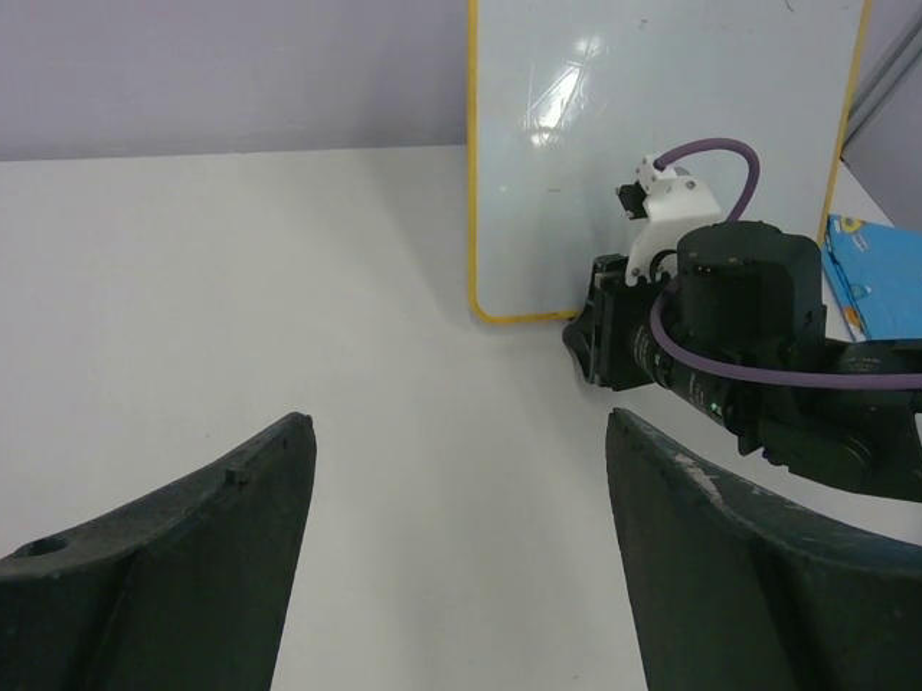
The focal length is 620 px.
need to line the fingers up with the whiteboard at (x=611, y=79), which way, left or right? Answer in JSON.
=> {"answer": "right"}
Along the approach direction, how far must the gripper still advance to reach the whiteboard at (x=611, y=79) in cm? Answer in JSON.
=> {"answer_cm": 37.8}
